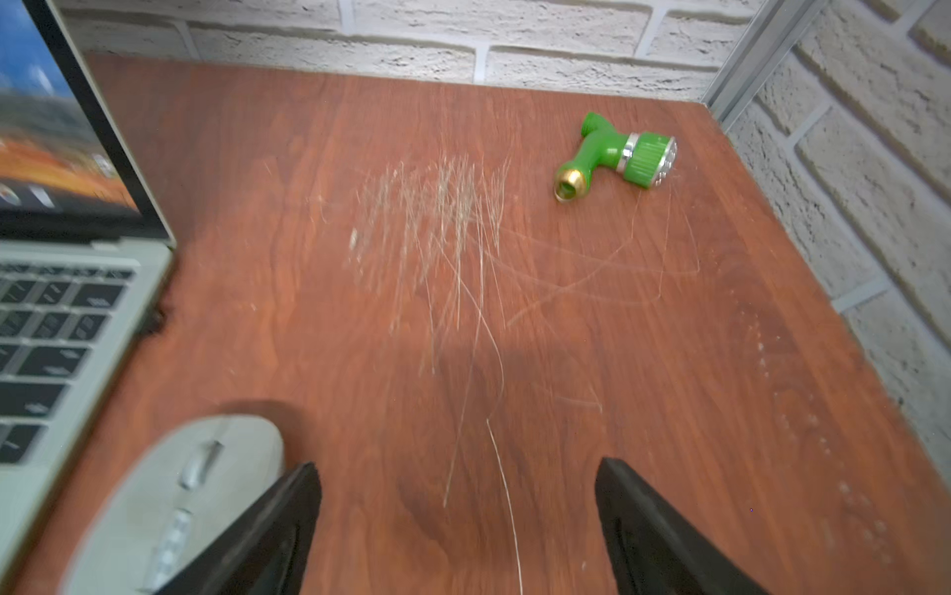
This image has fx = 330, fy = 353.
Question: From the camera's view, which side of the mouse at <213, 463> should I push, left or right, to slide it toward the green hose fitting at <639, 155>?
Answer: Left

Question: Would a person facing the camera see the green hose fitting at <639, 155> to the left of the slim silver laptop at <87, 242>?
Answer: Yes

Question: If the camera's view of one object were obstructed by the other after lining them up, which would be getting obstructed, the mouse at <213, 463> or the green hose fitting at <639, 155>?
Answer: The green hose fitting

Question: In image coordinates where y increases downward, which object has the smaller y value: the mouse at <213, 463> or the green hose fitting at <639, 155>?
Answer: The green hose fitting

